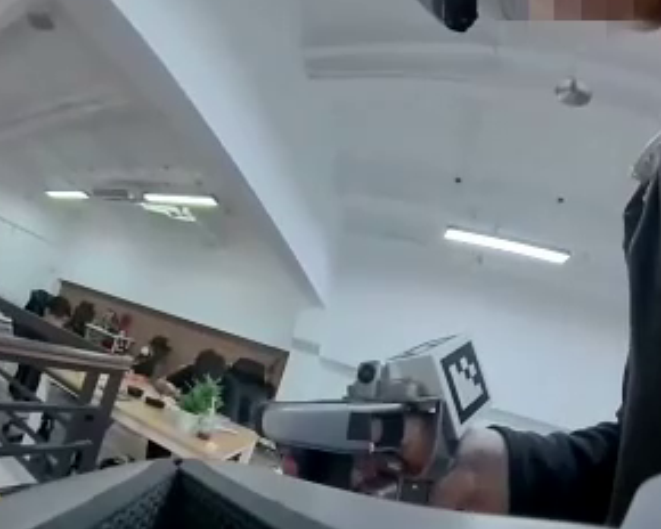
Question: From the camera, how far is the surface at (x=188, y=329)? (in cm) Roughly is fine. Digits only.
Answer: 422

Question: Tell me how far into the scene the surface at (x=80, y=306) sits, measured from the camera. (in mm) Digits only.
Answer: 4213

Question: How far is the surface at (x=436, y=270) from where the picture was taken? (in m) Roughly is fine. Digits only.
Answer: 4.14

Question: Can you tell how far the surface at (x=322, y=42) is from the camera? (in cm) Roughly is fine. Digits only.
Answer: 220

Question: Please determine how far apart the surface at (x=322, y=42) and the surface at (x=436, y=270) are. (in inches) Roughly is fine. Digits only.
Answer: 107

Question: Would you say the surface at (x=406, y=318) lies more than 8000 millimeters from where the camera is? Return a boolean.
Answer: false

